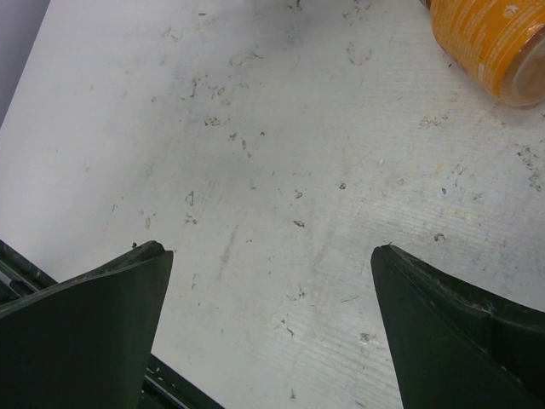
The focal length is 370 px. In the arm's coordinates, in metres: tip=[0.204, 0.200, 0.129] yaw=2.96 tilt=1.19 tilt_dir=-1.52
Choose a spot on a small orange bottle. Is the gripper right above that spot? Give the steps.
Small orange bottle: at (524, 44)
Where the gripper would land: (367, 270)
Error right in the picture ≈ 0.105 m
Error up in the picture ≈ 0.102 m
Picture right, in the arm's axes = (cos(yaw), sin(yaw)) = (cos(2.96), sin(2.96)) = (-0.984, 0.181)
Picture up, in the arm's axes = (-sin(yaw), cos(yaw)) = (-0.181, -0.984)
Move = error right × picture right + error up × picture up = 0.105 × (-0.984, 0.181) + 0.102 × (-0.181, -0.984) = (-0.122, -0.081) m
New position = tip + move = (0.204, 0.200) + (-0.122, -0.081) = (0.082, 0.119) m
Length of the move = √((-0.122)² + (-0.081)²) = 0.146 m
Lined up (within 0.02 m)? 0.146 ≥ 0.02, so no
